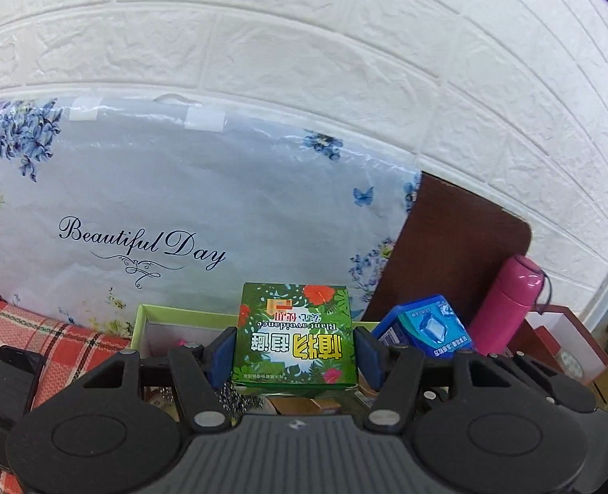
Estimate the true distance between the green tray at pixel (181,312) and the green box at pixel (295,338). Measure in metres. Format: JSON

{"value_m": 0.140}

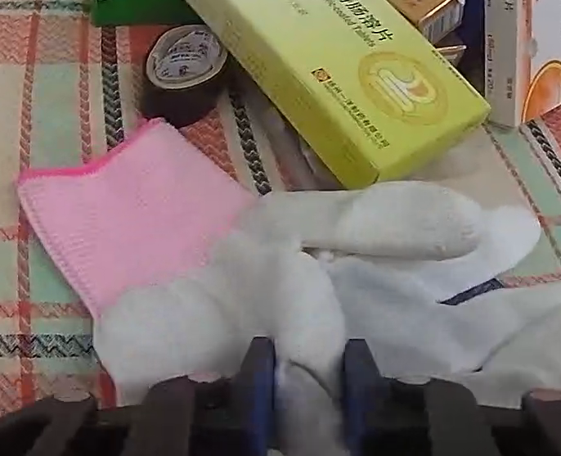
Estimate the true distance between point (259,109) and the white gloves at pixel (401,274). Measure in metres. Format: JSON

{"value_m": 0.107}

